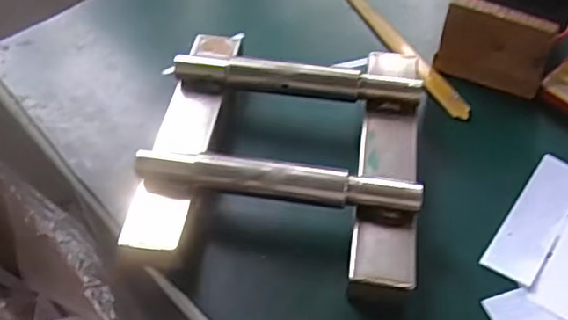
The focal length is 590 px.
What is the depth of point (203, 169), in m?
0.376
